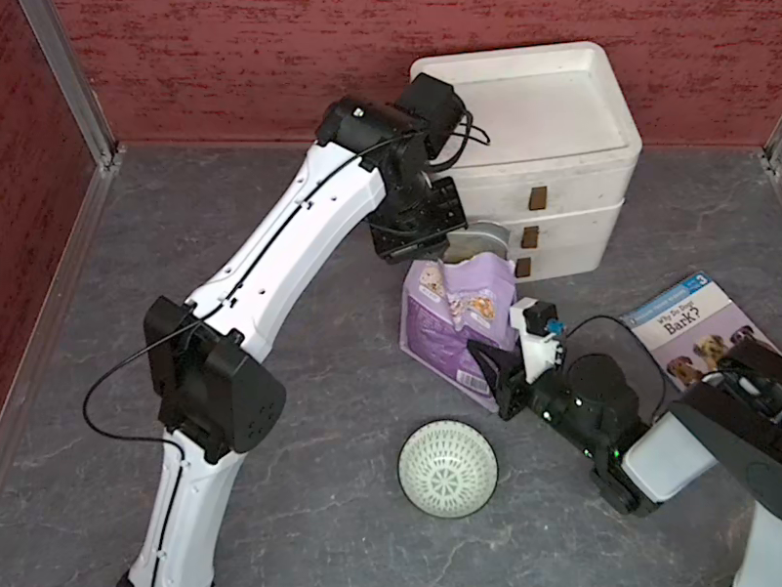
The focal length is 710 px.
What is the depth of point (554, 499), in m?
0.86
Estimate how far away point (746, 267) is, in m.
1.08
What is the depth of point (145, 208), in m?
1.15
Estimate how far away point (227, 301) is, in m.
0.53
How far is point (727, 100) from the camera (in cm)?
119.0
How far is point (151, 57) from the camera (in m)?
1.13
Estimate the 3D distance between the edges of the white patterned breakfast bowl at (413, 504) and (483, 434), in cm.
11.7
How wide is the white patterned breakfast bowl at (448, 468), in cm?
11.6
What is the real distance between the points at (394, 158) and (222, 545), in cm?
53.1
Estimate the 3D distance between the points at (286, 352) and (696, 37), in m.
0.78
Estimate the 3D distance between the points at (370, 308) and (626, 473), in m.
0.44
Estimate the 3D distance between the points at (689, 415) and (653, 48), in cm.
71.9
